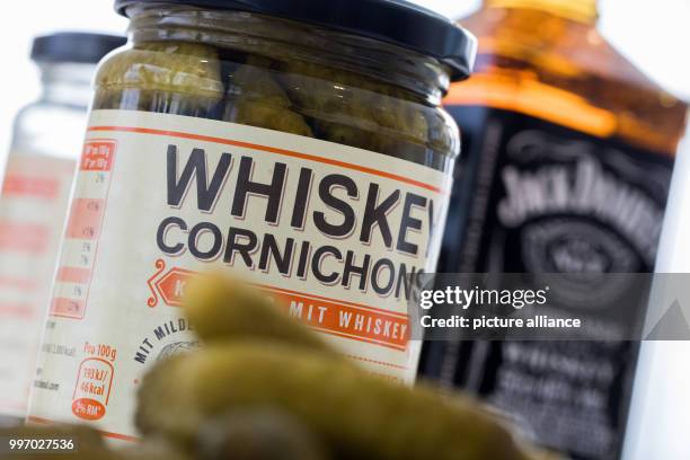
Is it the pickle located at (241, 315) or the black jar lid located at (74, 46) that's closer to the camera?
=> The pickle.
